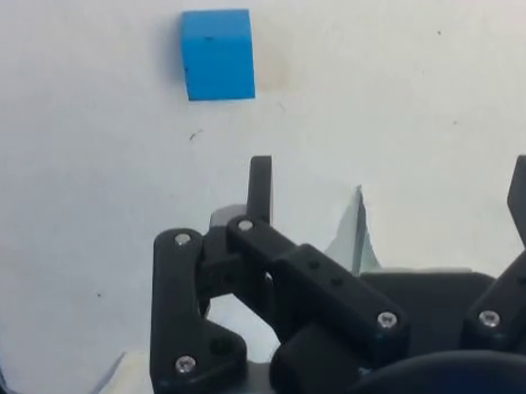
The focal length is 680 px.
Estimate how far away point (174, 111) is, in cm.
57.5
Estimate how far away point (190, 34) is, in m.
0.49
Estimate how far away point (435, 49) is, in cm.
55.6
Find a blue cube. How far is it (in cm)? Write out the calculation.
Location: (218, 54)
Opposite edges: (182, 57), (252, 52)
Size in the image = √((252 − 182)² + (57 − 52)²) = 70 px
Real size ≈ 5.0 cm
Depth = focal length × real size ÷ size in the image = 680 × 5.0 ÷ 70 = 48.6 cm
